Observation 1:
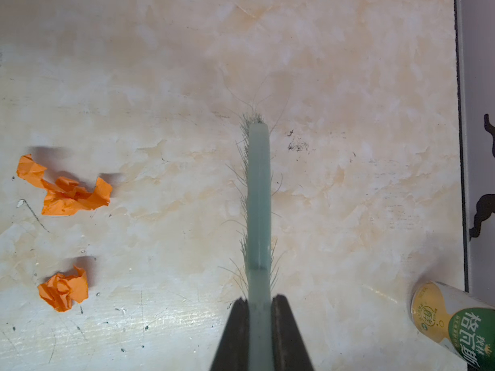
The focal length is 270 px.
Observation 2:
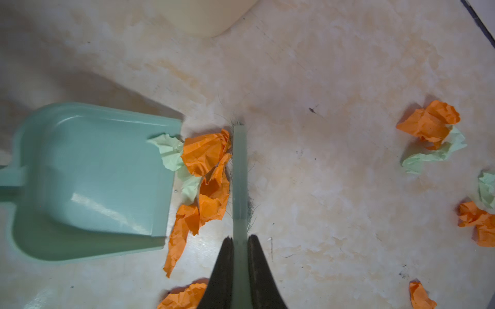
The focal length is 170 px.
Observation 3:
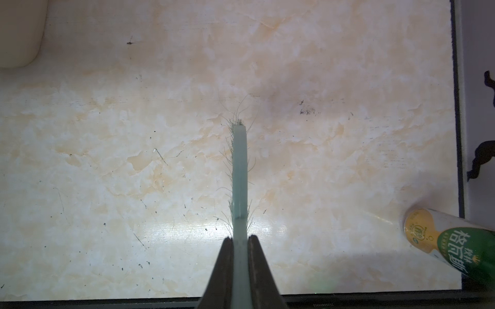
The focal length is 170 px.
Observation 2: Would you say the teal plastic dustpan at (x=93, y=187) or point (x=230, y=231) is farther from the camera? point (x=230, y=231)
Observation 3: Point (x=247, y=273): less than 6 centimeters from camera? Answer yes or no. no
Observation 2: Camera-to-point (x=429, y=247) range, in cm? about 31.4 centimeters
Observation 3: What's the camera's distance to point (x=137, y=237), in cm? about 29.6 centimeters
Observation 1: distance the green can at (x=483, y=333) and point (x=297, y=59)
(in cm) about 32.7 centimeters
